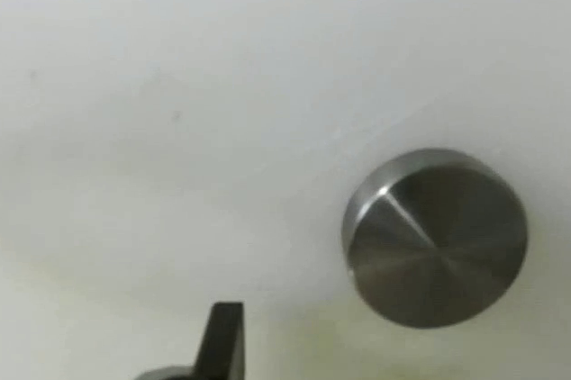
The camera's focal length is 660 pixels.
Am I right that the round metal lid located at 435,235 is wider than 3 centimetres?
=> yes
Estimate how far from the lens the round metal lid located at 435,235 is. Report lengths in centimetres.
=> 16.5 centimetres
